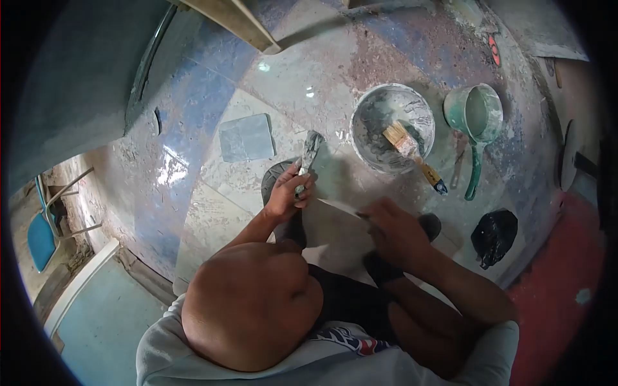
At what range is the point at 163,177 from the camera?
550 millimetres

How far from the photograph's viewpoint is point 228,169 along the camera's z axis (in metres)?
0.522

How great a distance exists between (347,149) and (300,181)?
0.144m

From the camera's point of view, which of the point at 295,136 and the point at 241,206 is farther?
the point at 241,206

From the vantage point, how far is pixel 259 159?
19.74 inches

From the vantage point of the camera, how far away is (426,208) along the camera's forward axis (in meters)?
0.512

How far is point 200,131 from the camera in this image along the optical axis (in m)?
0.485

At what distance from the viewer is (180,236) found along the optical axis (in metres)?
0.649

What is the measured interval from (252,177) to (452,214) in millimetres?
626

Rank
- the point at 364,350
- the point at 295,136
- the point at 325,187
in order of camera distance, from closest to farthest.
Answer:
the point at 364,350
the point at 295,136
the point at 325,187

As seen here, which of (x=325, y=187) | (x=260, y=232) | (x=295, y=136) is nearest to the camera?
(x=260, y=232)

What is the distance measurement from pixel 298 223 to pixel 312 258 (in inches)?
6.80

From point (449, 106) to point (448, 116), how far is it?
26mm

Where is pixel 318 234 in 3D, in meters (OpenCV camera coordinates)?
(0.022, 0.154, 0.598)

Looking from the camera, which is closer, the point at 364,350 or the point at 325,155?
the point at 364,350

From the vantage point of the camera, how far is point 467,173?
0.455 metres

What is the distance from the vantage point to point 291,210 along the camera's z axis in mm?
437

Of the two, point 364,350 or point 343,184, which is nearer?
point 364,350

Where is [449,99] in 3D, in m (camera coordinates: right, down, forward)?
(0.337, -0.207, 0.362)

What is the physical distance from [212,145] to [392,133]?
0.471m

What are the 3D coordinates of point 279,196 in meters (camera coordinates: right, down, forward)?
(-0.067, 0.026, 0.416)

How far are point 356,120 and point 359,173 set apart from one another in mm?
139

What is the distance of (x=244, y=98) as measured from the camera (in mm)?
448
